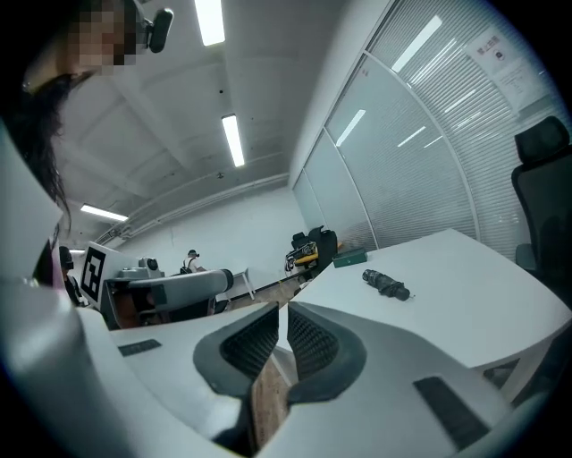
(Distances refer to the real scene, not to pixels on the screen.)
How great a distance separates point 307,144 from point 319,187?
772 mm

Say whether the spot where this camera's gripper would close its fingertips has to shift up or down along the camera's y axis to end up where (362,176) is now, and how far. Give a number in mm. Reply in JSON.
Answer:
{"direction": "up", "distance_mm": 668}

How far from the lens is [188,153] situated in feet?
7.630

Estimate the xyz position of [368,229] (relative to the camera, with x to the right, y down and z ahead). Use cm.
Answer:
(102.2, -2.6, 152.1)

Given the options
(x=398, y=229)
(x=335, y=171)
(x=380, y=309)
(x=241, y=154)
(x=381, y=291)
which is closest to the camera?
(x=380, y=309)

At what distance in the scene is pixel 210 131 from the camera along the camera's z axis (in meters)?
2.119

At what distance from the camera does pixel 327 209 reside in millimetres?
2278

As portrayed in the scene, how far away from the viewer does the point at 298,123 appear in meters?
2.022

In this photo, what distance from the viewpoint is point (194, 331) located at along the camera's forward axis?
62mm

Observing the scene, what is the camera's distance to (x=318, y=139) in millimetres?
1770

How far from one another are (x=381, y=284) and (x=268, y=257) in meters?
3.098

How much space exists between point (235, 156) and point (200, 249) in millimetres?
2394

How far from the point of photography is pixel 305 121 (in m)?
1.839

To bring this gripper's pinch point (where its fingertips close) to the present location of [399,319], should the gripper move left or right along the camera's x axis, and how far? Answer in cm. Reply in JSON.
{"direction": "right", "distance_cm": 33.3}

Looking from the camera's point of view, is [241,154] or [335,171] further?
[241,154]

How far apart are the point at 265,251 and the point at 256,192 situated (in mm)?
1593

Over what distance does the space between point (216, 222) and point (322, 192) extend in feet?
8.722

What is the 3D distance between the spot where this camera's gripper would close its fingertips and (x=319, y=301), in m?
0.599

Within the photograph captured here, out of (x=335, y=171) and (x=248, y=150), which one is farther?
(x=248, y=150)

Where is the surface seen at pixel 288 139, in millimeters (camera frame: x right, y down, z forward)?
(47, -2011, 2606)

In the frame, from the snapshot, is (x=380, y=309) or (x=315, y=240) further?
(x=315, y=240)

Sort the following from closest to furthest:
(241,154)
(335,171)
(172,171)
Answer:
1. (335,171)
2. (241,154)
3. (172,171)

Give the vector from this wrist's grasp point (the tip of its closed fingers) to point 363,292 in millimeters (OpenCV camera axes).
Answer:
(346, 213, 412)

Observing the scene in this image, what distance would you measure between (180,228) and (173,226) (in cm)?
24.6

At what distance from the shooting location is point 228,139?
171.1cm

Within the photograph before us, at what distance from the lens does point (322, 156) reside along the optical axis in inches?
73.80

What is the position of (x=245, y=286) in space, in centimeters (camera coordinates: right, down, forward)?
(-102.9, 139.5, 320.1)
